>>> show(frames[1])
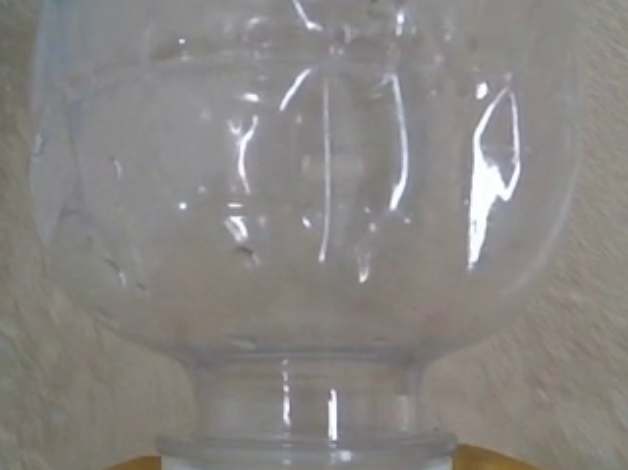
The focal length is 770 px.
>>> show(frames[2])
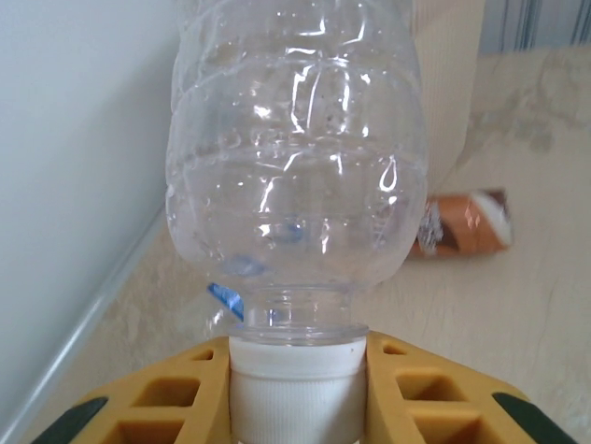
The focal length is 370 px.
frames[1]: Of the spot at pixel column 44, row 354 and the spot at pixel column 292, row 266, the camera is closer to the spot at pixel column 292, row 266.
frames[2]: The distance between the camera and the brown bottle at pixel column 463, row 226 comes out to 31.2 centimetres.
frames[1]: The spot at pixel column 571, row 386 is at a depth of 11.4 centimetres.
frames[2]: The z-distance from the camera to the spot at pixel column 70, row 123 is 48.8 centimetres.
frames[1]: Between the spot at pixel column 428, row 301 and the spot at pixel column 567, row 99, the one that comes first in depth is the spot at pixel column 428, row 301.
